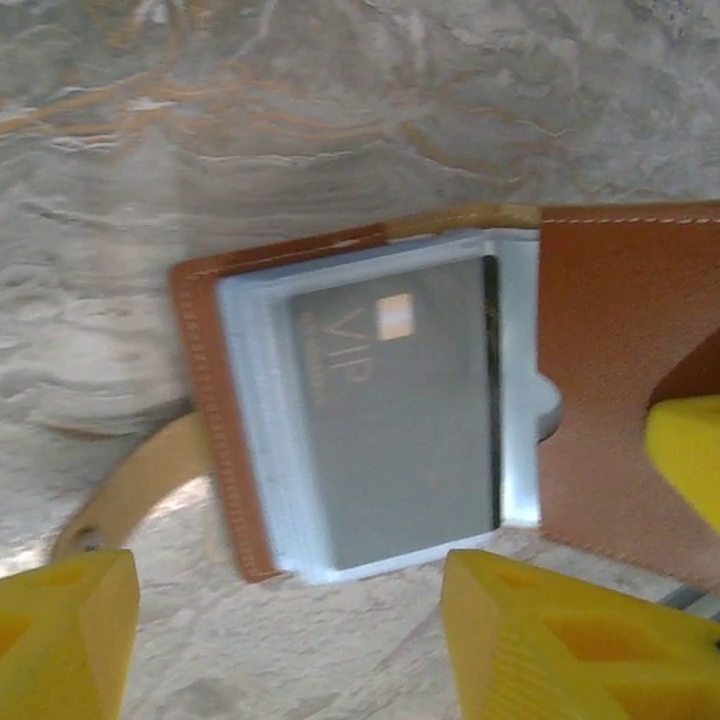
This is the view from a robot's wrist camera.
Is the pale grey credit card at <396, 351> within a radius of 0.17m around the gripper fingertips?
yes
